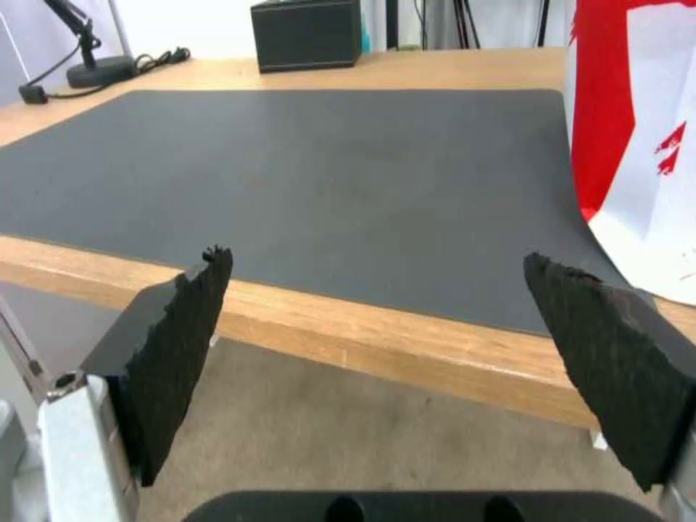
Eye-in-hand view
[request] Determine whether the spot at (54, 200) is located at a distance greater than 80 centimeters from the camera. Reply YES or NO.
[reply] NO.
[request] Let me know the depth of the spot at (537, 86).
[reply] 55.6 centimeters.
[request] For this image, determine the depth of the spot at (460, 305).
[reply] 26.0 centimeters.
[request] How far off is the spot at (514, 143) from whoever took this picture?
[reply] 42.7 centimeters.
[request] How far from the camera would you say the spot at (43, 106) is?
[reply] 71.6 centimeters.
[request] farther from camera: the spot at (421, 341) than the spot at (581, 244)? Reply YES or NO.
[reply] NO.
